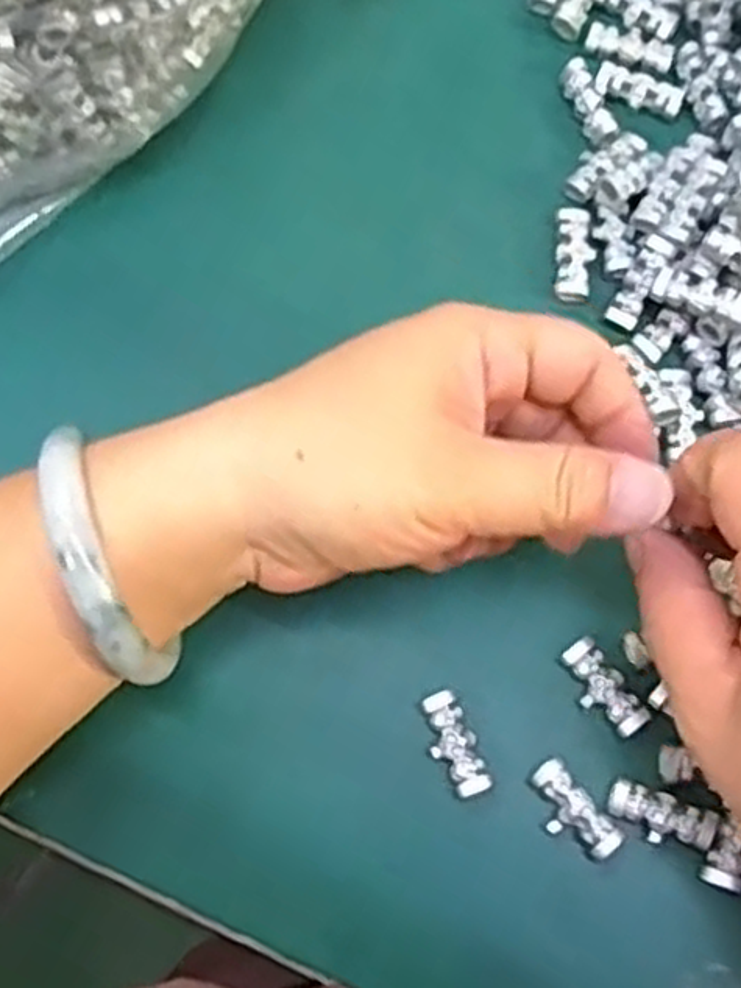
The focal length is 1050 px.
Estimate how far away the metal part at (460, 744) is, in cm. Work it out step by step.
Edge pixels: (427, 695), (478, 796)
True span ≈ 3.2 cm
Span in the image = √((478 − 427)² + (796 − 695)²) = 113 px
Distance = focal length × true span / span in the image = 1050 × 3.2 / 113 = 29.7 cm
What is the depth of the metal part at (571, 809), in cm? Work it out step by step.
Edge pixels: (533, 771), (609, 858)
True span ≈ 3.2 cm
Span in the image = √((609 − 533)² + (858 − 771)²) = 116 px
Distance = focal length × true span / span in the image = 1050 × 3.2 / 116 = 29.0 cm
